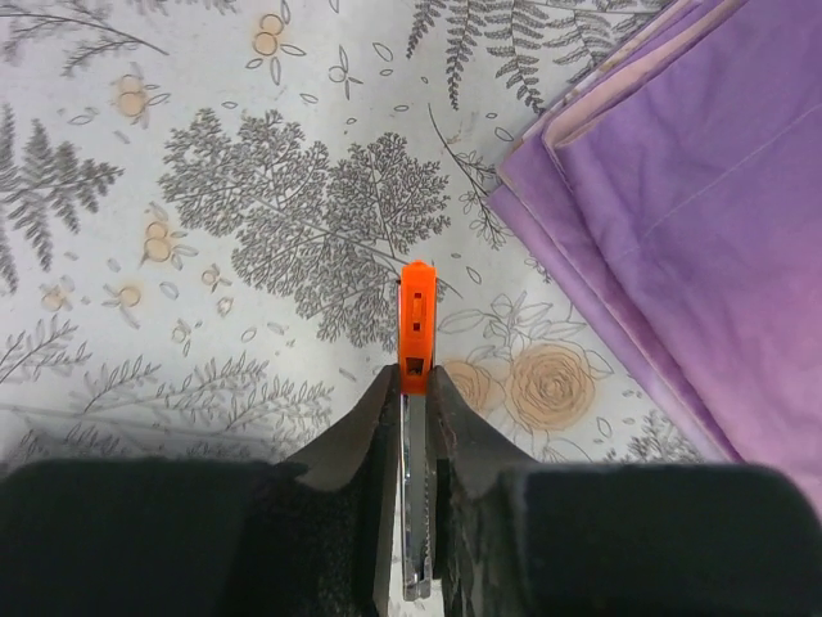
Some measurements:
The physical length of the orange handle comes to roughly 37 mm.
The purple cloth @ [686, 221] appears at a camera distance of 196 mm.
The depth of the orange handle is 135 mm.
